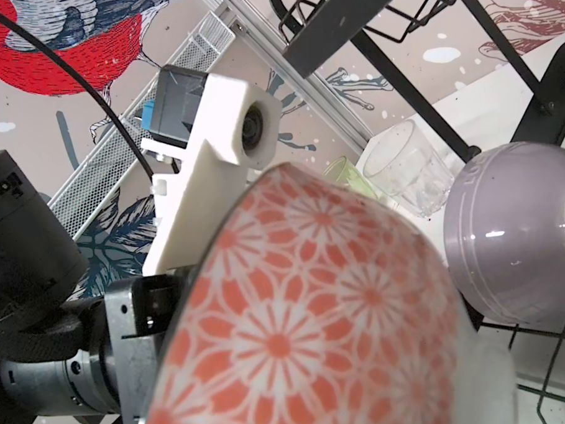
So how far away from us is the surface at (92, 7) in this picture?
I'd estimate 78.3 cm.

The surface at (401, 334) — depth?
I'd estimate 6.5 cm.

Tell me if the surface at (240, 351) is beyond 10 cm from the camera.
no

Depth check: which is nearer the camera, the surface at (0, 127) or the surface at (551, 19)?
Looks like the surface at (551, 19).

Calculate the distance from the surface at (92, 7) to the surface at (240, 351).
About 84.6 cm.

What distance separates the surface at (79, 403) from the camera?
It's about 20.1 cm away.

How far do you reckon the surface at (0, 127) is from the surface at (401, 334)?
It's about 78.3 cm.

